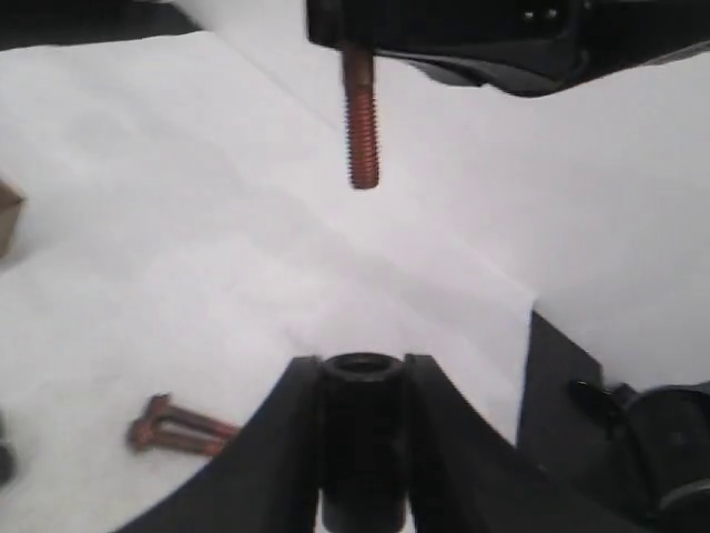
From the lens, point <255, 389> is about 0.402 m away.
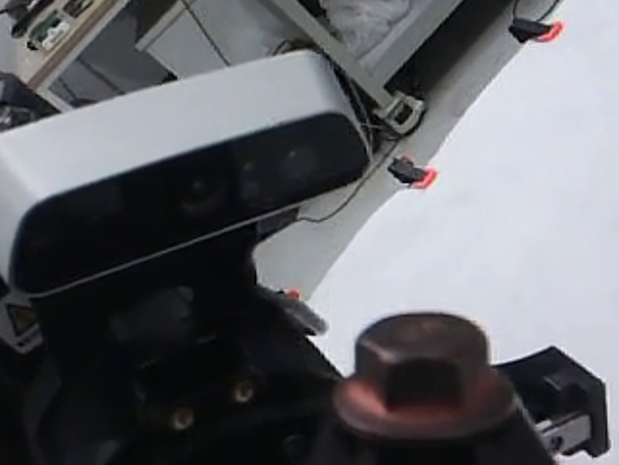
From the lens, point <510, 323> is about 0.545 m away.
